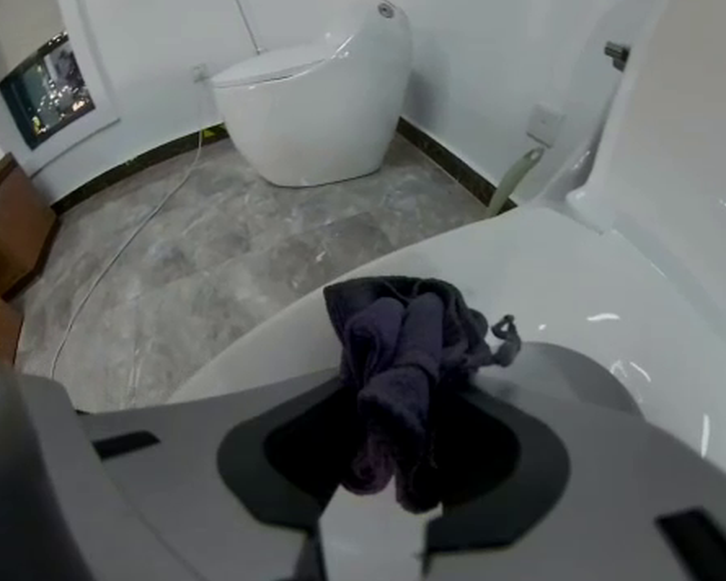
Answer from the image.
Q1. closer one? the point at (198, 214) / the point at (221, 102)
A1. point at (221, 102)

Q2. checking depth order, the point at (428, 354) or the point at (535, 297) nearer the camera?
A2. point at (428, 354)

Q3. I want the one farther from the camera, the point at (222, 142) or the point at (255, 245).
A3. point at (222, 142)

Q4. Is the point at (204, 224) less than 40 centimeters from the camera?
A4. No.

